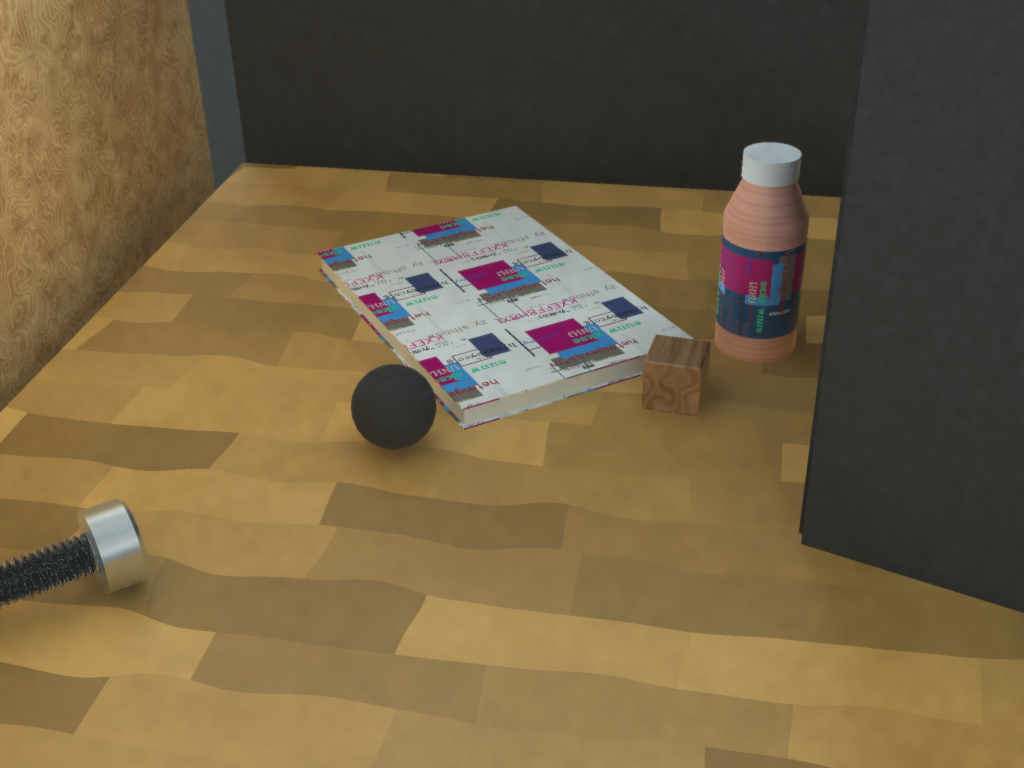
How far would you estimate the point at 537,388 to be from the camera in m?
0.67

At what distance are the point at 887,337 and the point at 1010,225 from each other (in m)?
0.07

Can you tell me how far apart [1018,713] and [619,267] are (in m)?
0.40

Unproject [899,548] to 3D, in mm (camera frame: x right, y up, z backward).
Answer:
(167, -71, -552)

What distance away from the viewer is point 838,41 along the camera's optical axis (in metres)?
0.88

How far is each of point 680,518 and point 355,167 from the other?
0.51 meters

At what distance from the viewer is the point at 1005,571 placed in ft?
1.74

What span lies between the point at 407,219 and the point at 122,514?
1.285 feet

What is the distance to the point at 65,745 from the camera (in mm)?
484

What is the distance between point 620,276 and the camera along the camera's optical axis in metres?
0.81

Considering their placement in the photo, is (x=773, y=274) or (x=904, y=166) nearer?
(x=904, y=166)

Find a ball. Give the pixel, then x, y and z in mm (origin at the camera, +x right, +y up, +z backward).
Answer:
[393,406], at (-57, -11, -620)

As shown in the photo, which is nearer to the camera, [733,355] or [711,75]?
[733,355]

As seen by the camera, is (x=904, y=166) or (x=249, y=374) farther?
(x=249, y=374)

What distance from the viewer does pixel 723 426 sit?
25.95 inches

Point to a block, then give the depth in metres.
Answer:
(676, 375), 0.657 metres

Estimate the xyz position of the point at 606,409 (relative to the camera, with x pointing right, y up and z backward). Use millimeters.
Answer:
(50, -13, -675)

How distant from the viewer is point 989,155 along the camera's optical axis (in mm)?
454

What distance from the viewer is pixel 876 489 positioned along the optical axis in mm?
543
